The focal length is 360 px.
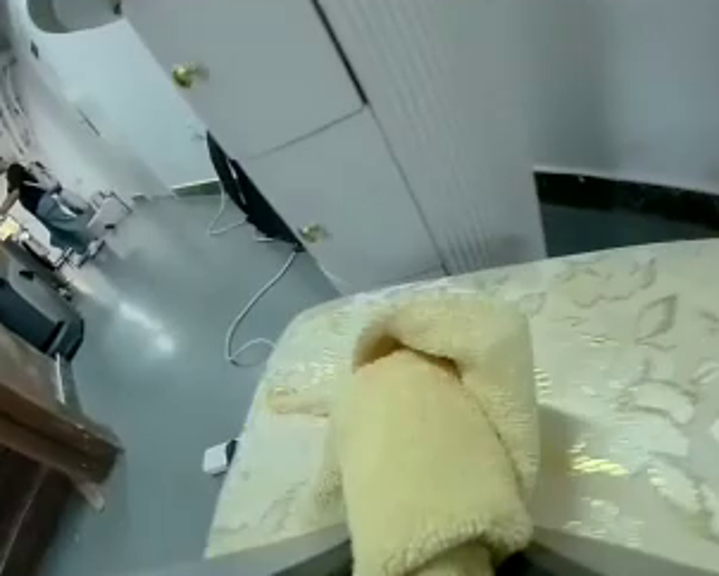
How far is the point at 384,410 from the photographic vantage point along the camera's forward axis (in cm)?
9.2

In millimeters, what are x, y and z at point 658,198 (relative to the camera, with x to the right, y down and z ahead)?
(623, -218, 603)

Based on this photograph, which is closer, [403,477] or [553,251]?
[403,477]

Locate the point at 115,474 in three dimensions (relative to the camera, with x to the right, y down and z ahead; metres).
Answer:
(-0.809, 0.556, 0.983)

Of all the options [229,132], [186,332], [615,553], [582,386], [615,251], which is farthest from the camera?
[186,332]

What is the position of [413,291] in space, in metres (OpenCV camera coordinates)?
(0.032, 0.002, 0.214)

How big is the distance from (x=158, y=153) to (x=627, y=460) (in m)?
3.00

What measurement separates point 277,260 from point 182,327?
45.8cm

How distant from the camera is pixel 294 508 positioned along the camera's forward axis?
0.500ft

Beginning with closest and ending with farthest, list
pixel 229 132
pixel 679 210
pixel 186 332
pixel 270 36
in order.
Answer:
pixel 270 36 < pixel 229 132 < pixel 679 210 < pixel 186 332

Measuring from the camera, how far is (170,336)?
1.35m

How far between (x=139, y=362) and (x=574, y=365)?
62.53 inches

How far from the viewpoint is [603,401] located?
0.366ft

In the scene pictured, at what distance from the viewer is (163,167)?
8.653ft

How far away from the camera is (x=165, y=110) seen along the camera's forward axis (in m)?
1.87

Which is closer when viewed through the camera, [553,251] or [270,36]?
[270,36]

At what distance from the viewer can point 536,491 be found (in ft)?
0.34

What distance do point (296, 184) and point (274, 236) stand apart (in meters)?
0.99

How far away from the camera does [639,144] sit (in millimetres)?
566

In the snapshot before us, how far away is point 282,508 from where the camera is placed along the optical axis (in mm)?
156

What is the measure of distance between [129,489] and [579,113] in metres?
1.49

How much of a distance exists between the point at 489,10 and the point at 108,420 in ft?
5.28

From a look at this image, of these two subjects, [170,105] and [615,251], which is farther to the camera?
[170,105]
